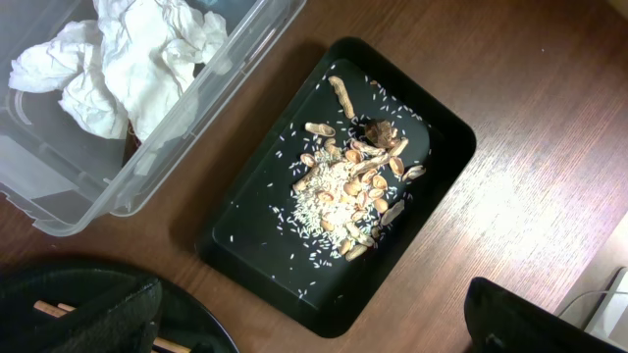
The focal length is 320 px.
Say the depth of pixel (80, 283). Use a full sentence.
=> The depth of pixel (80, 283) is 340 mm.
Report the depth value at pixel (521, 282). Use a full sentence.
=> From the lens, pixel (521, 282) is about 390 mm away.
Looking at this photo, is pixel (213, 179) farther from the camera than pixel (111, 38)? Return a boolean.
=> true
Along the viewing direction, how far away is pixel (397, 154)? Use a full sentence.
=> Measured from the camera, pixel (397, 154) is 360 mm away.
